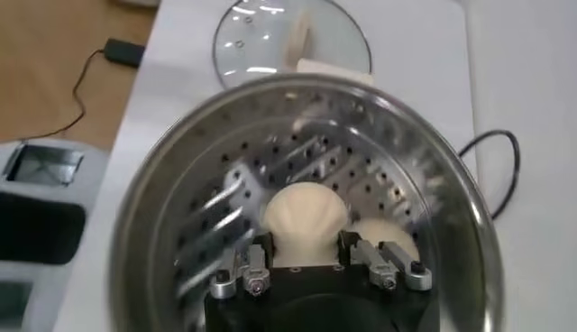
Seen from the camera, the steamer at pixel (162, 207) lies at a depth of 25.3 cm.
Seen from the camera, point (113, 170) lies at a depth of 43.2 cm.
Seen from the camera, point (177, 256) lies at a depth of 26.4 cm.
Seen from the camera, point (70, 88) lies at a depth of 126.0 cm.
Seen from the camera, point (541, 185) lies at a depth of 45.4 cm.
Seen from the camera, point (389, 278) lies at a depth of 14.5 cm.
